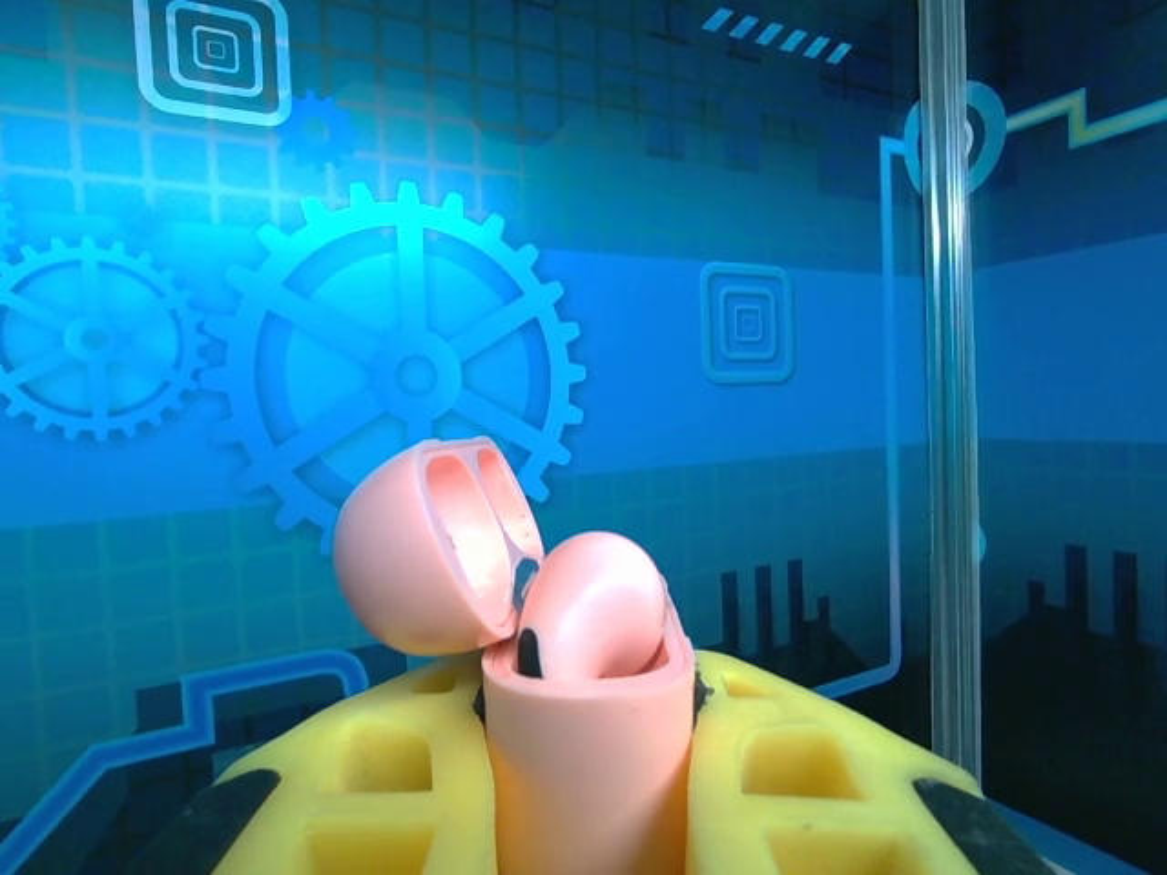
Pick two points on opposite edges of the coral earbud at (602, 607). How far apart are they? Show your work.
True size ≈ 1.5 cm
Edge pixels: (524, 603), (666, 611)
Size in pixels = sqrt((666 - 524)^2 + (611 - 603)^2) = 142 px
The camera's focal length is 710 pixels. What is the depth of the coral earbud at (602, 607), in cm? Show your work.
Distance = focal length * true size / size in pixels = 710 * 1.5 / 142 = 7.5 cm
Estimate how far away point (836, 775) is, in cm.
6.8
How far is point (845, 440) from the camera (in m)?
0.757
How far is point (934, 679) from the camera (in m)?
0.821
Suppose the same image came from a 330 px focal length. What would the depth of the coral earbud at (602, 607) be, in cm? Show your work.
Distance = focal length * true size / size in pixels = 330 * 1.5 / 142 = 3.5 cm
